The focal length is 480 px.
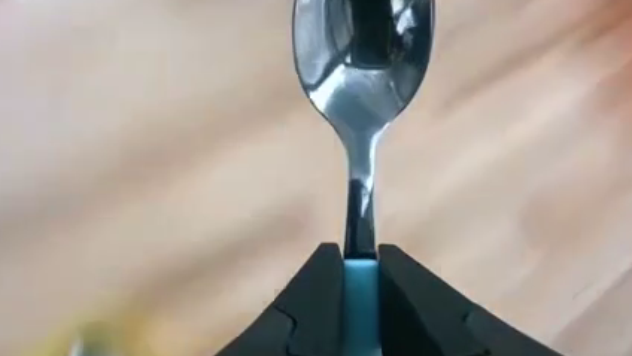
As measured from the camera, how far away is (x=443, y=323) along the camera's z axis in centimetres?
6.8

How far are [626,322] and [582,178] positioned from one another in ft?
0.386

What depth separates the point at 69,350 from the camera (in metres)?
0.252

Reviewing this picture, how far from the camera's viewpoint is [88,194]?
27.6 cm

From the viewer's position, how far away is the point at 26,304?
9.89 inches

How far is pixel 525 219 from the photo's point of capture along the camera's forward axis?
370mm

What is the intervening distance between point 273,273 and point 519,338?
24.2 cm

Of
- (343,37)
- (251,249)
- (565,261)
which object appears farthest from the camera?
(565,261)

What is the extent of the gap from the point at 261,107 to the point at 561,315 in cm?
26.6

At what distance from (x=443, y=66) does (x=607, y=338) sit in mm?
243

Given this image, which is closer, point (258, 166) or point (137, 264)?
point (137, 264)

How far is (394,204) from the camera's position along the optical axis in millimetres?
336

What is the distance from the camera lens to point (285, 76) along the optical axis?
336 mm

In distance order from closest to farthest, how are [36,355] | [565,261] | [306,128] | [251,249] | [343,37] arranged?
1. [343,37]
2. [36,355]
3. [251,249]
4. [306,128]
5. [565,261]

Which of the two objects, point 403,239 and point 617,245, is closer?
point 403,239

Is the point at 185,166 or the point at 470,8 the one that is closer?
the point at 185,166

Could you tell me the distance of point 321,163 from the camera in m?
0.327

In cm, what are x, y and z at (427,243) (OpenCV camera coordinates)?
(7.7, 4.6, 33.6)

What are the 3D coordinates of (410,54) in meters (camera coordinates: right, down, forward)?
(0.019, -0.024, 0.095)

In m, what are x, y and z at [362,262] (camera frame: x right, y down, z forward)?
(0.009, 0.017, 0.096)

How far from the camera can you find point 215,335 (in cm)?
27.7

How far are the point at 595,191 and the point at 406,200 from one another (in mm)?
180

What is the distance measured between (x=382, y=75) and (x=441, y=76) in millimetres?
304
